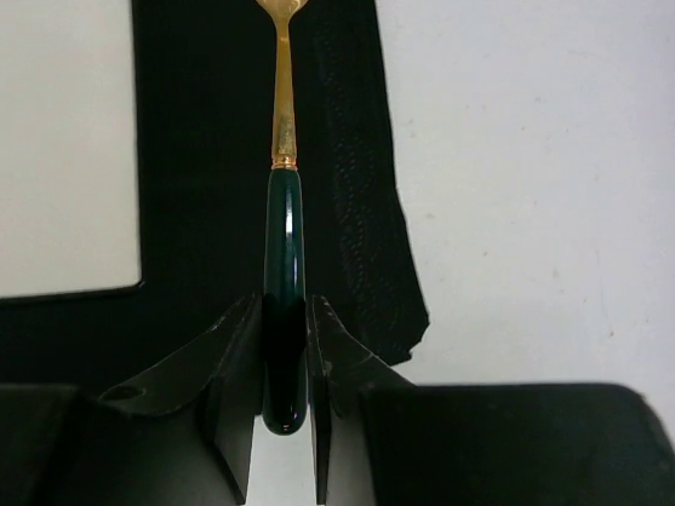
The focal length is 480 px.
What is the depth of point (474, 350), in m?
0.298
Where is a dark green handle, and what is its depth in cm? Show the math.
Pixel: (284, 322)
Edges: (284, 168), (284, 433)
Size in pixels = 433 - 168 = 265 px
Actual size ≈ 7.9 cm
Distance = focal length * actual size / size in pixels = 480 * 7.9 / 265 = 14.3 cm
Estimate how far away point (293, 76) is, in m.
0.253
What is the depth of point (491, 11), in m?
0.314
